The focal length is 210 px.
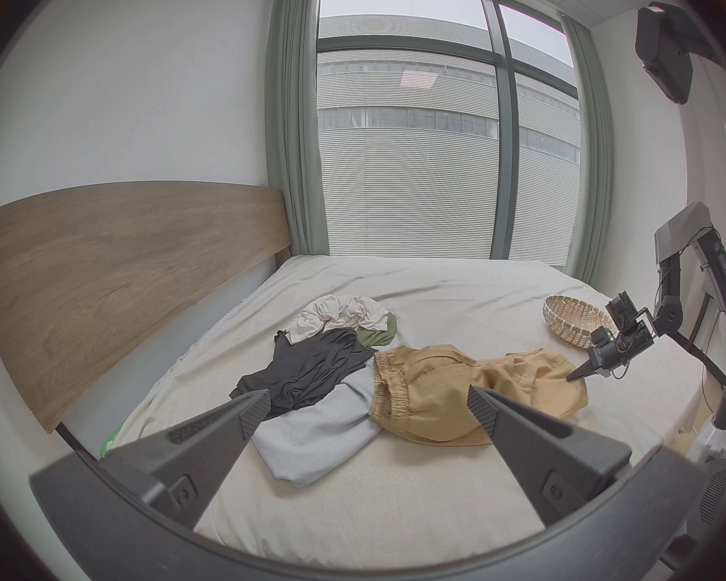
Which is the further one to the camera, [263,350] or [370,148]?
[370,148]

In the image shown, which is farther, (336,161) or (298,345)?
(336,161)

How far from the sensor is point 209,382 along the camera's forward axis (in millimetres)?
402

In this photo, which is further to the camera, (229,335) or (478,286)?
(478,286)

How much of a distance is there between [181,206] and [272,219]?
2.172 ft

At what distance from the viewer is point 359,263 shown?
1.279m

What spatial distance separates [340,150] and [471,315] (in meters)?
1.340

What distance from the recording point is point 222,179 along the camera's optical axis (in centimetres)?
76.3

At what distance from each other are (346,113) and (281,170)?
2.002ft

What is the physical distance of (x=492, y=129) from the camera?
46.90 inches

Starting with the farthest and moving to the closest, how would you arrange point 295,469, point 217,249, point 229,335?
point 217,249 → point 229,335 → point 295,469

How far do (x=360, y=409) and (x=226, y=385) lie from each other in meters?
0.308

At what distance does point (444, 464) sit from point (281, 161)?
158.6cm

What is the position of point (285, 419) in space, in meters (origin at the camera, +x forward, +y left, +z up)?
(0.316, 0.132, -0.220)

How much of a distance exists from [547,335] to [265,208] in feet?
4.600

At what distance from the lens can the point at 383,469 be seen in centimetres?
27.2

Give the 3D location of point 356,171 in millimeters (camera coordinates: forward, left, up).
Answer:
(1357, 46, 831)

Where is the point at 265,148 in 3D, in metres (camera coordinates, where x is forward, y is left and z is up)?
(1.133, 0.638, 0.920)

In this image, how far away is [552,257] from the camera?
141.7 centimetres

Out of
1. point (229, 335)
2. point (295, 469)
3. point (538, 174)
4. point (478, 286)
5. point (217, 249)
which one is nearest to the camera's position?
point (295, 469)

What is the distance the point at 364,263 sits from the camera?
4.203 ft

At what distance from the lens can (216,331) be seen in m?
0.574

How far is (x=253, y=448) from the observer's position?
0.273 m
